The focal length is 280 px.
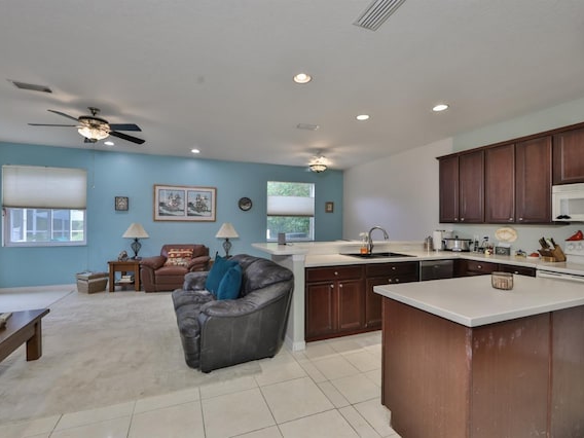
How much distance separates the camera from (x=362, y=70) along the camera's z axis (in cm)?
256

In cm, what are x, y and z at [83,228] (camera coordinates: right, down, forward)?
(-423, 20, 569)

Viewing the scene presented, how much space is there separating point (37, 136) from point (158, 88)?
344 cm

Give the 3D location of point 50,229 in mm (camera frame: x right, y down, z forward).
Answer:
(-4732, 214, 5497)

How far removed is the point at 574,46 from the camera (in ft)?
7.20

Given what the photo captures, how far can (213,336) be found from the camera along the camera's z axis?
2490 mm

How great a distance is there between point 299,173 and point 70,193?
494cm

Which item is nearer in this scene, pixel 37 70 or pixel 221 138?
pixel 37 70

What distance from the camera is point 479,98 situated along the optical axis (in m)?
3.12

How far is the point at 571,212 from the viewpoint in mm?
3058

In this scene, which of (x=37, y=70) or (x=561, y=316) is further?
(x=37, y=70)

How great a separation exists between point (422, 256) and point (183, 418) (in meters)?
3.16

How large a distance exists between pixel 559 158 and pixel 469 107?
1125 millimetres

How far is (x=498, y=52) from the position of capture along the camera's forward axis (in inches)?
89.5

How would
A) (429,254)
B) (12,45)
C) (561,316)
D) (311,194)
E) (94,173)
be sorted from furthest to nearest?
(311,194), (94,173), (429,254), (12,45), (561,316)

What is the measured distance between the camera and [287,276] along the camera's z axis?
9.30 ft

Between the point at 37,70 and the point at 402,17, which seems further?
the point at 37,70

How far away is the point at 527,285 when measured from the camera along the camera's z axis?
192 cm

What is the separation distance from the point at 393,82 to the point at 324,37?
103 centimetres

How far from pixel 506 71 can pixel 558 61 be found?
36 centimetres

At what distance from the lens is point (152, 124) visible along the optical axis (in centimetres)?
410

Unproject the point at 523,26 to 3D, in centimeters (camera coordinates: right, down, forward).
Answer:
(163, -135, 196)

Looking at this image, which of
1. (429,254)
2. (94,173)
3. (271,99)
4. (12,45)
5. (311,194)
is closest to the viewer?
(12,45)
